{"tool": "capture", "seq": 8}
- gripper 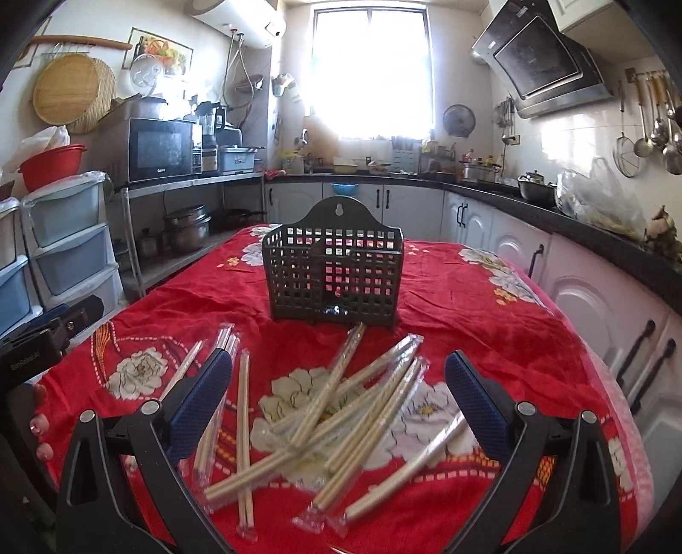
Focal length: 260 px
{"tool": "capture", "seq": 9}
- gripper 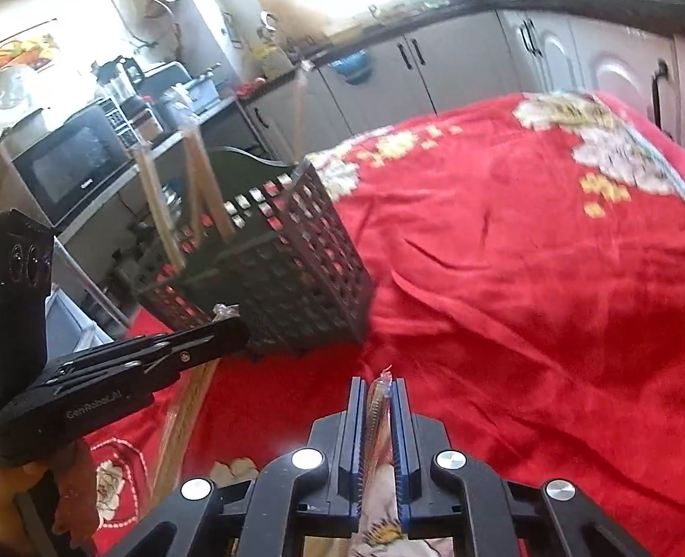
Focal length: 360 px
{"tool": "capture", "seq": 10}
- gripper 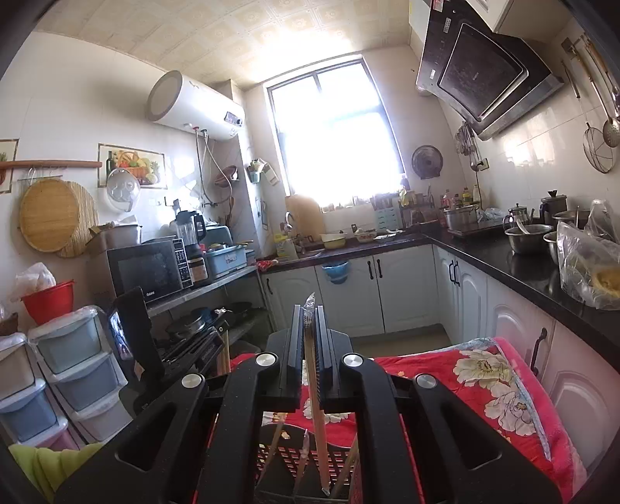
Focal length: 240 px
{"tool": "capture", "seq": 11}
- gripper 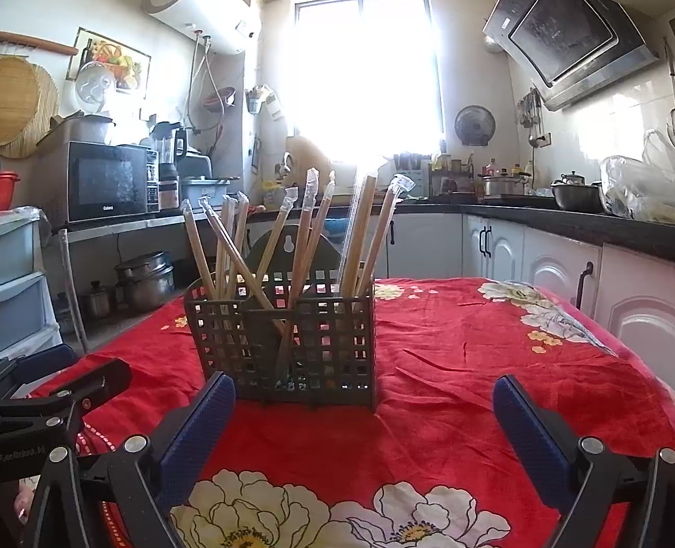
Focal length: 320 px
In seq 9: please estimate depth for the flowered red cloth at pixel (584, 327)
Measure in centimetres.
16.5
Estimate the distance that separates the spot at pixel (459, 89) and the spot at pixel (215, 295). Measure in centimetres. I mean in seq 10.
221.2
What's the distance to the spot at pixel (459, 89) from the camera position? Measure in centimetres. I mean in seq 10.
88.3
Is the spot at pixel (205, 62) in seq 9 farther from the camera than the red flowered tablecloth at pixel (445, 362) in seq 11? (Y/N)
Y
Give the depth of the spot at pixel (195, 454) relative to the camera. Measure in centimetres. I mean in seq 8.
15.5
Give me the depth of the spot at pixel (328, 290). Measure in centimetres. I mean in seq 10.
164.7
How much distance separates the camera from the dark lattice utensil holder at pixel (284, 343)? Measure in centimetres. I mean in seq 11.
27.2
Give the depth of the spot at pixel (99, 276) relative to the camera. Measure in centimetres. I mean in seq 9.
116.6
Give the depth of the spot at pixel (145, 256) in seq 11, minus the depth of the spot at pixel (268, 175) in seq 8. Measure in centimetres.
-53.0
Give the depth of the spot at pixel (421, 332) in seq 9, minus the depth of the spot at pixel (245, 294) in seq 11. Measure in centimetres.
-11.8
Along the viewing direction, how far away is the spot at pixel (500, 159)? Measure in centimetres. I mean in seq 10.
102.1
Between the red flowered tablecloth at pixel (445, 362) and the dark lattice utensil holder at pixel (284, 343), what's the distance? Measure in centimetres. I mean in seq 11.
16.8
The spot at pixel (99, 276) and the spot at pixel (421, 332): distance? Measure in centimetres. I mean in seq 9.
138.3
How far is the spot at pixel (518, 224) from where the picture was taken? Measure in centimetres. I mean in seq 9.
25.6
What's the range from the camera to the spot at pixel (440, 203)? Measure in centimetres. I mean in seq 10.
175.2
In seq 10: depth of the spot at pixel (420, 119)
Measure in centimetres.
173.7
